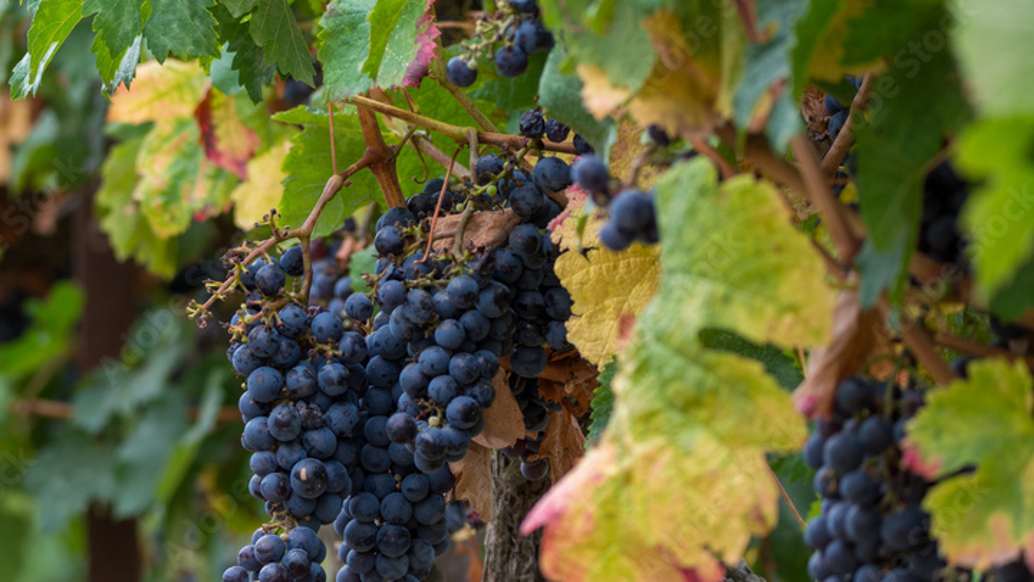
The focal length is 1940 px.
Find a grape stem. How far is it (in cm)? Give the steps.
Position in the image: (453, 128)
Endpoints: (349, 99), (573, 151)
Size in the image = √((573 − 349)² + (151 − 99)²) = 230 px
Actual size ≈ 8.3 cm
Distance = focal length × actual size / size in the image = 1940 × 8.3 / 230 = 70.0 cm
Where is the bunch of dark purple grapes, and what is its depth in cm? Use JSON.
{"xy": [387, 400], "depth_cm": 66.8}
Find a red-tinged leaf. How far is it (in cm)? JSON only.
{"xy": [684, 410], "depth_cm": 55.4}
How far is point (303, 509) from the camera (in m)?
0.65
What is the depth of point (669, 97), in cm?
58.4
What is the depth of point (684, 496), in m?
0.55
